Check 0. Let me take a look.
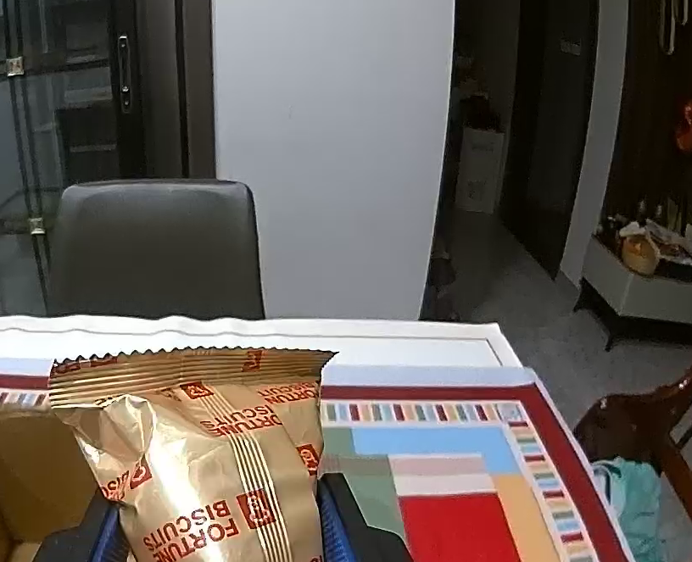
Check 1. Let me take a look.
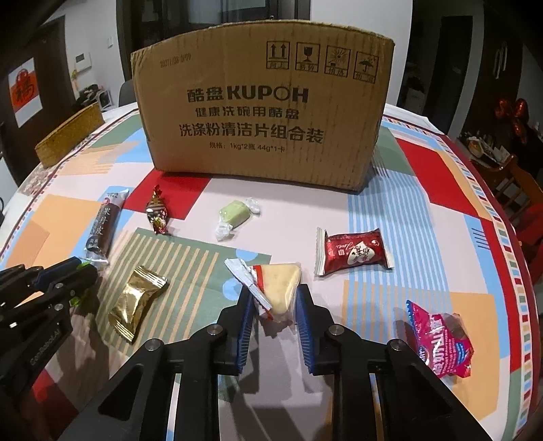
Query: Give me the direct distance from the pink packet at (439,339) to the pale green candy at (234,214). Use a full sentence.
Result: In the real scene, the pink packet at (439,339) and the pale green candy at (234,214) are separated by 17.4 cm, point to point.
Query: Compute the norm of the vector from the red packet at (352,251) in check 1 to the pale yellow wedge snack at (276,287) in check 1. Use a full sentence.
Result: A string stretched from the red packet at (352,251) in check 1 to the pale yellow wedge snack at (276,287) in check 1 would measure 5.8 cm.
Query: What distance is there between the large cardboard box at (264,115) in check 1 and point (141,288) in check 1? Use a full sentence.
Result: The straight-line distance between the large cardboard box at (264,115) in check 1 and point (141,288) in check 1 is 16.4 cm.
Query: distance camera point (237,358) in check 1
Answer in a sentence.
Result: The distance between the camera and point (237,358) in check 1 comes out to 6.5 cm.
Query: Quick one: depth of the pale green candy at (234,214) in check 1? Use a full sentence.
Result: From where the picture was taken, the pale green candy at (234,214) in check 1 is about 16.9 cm away.
